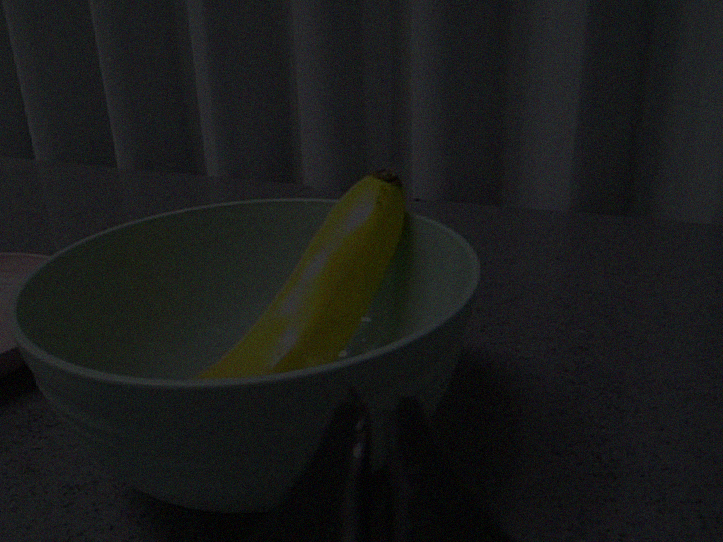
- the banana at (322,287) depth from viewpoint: 333 mm
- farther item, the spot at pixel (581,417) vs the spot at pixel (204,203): the spot at pixel (204,203)
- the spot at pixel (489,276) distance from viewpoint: 516 mm
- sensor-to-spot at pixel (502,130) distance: 685 mm
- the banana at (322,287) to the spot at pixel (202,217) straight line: 92 mm
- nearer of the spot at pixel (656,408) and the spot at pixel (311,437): the spot at pixel (311,437)
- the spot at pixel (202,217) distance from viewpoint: 379 mm
